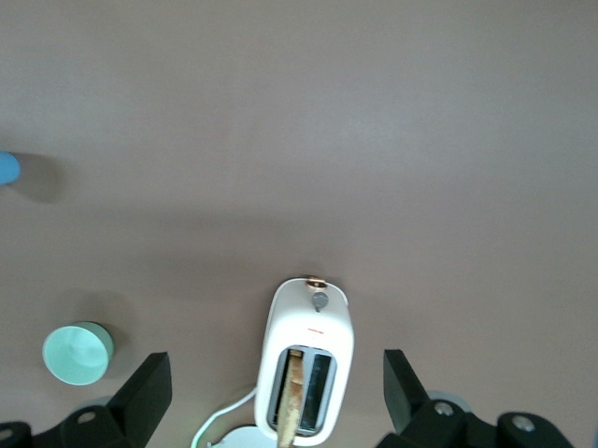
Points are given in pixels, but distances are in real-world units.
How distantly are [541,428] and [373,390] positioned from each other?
684mm

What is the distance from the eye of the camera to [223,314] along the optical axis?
27.32 inches

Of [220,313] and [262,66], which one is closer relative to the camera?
[262,66]

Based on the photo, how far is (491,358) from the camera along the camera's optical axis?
0.69m

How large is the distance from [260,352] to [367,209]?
1.134ft

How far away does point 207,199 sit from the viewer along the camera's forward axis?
655 millimetres

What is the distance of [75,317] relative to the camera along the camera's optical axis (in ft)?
2.32

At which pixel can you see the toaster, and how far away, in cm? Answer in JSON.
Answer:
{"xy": [308, 359], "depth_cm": 53.2}

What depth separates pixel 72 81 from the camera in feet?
2.05

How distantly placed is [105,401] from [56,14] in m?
0.73

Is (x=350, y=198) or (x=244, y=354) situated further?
(x=244, y=354)

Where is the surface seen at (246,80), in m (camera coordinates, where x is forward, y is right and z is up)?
(0.616, -0.094, 0.248)

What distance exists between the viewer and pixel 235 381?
72.0 cm

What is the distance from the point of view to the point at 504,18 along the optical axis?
58.4cm

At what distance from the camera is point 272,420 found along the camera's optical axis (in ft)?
1.84

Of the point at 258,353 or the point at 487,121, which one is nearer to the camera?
the point at 487,121

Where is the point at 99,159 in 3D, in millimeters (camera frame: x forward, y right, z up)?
(649, -365, 120)

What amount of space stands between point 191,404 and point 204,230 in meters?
0.37
